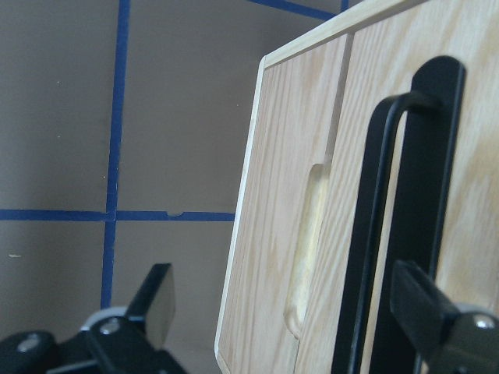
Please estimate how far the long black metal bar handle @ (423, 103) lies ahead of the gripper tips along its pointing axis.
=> 0.9 in
